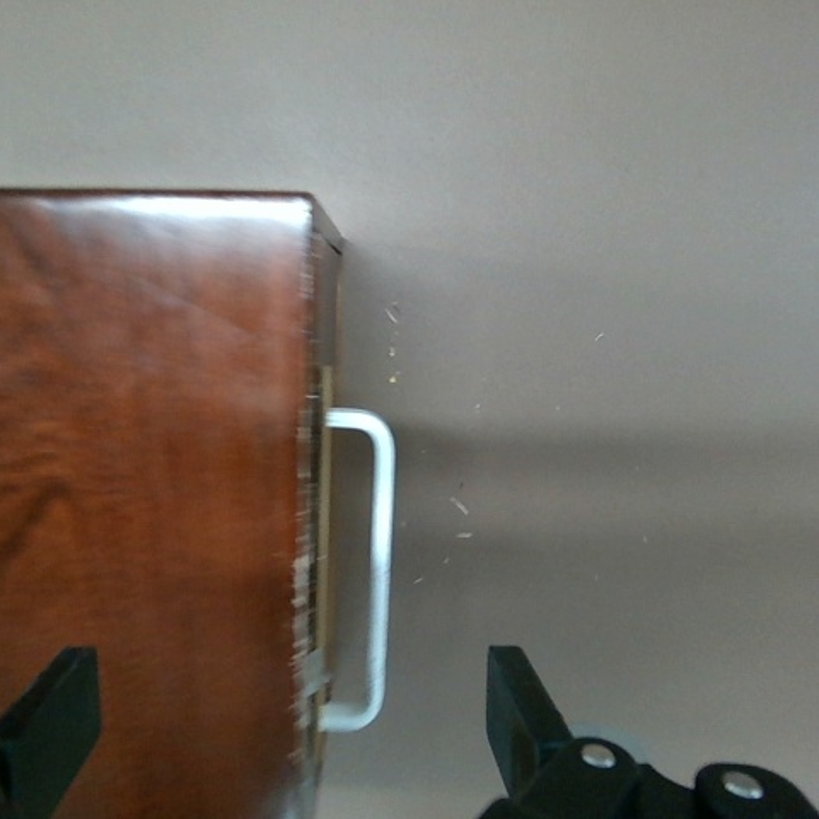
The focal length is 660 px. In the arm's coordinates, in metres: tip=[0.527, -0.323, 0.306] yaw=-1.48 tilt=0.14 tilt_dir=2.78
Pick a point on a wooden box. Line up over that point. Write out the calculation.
Wooden box: pixel (41, 497)
Spot straight below the gripper: (346, 411)
Error right in the image ≈ -0.115 m
Error up in the image ≈ 0.009 m (measured parallel to the ground, though from here the point appears below the landing spot)
Image right, in the arm's axes = (cos(yaw), sin(yaw)) = (cos(-1.48), sin(-1.48)) = (0.091, -0.996)
Image up, in the arm's axes = (-sin(yaw), cos(yaw)) = (0.996, 0.091)
Move = error right · image right + error up · image up = -0.115 · (0.091, -0.996) + 0.009 · (0.996, 0.091) = (-0.002, 0.115) m
New position = tip + move = (0.527, -0.323) + (-0.002, 0.115) = (0.525, -0.208) m
Distance to move = √((-0.002)² + 0.115²) = 0.115 m
Lined up before moving (within 0.02 m)? 0.115 ≥ 0.02, so no
